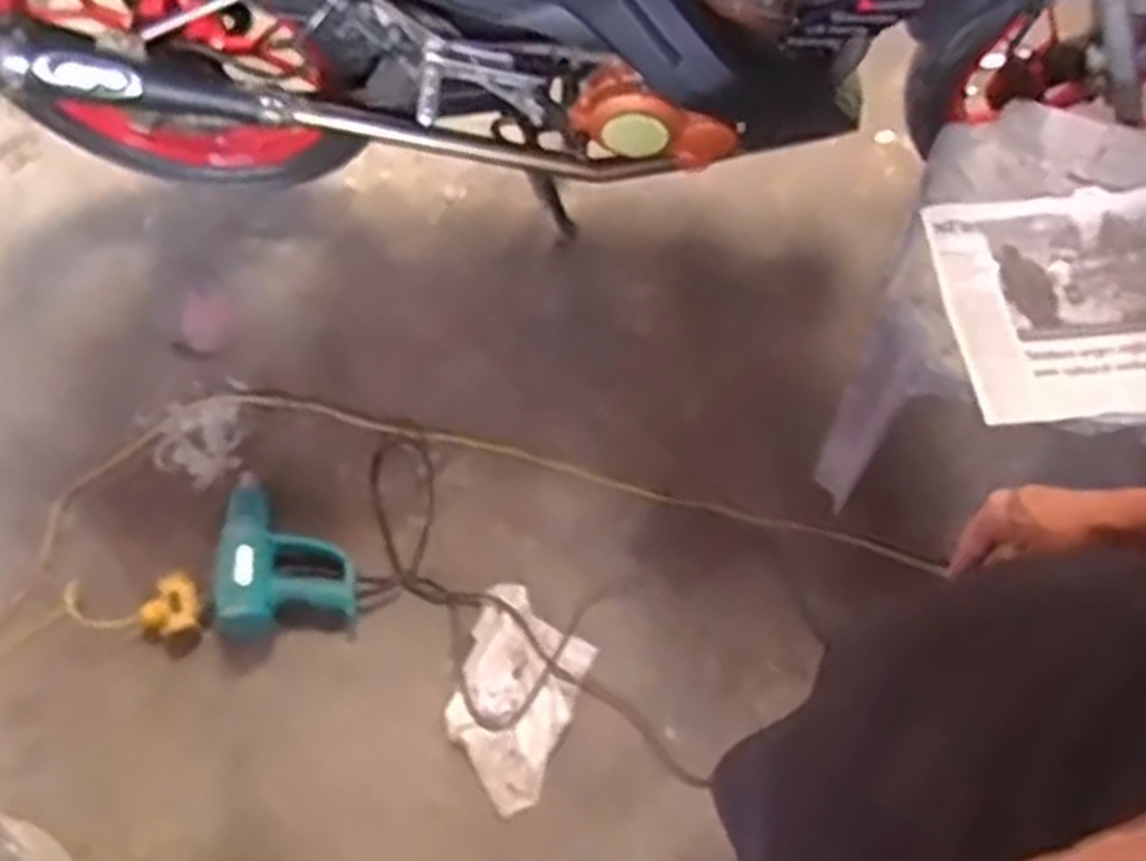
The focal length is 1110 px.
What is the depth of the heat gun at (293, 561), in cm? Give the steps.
Edges: (247, 474), (247, 638)
True span ≈ 23.1 cm
Span in pixels = 638 - 474 = 164 px
Distance from the camera = focal length × true span / span in pixels = 1110 × 23.1 / 164 = 156.3 cm
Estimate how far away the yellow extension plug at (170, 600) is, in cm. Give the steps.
Edges: (170, 573), (170, 637)
True span ≈ 8.9 cm
Span in pixels = 637 - 573 = 64 px
Distance from the camera = focal length × true span / span in pixels = 1110 × 8.9 / 64 = 154.4 cm
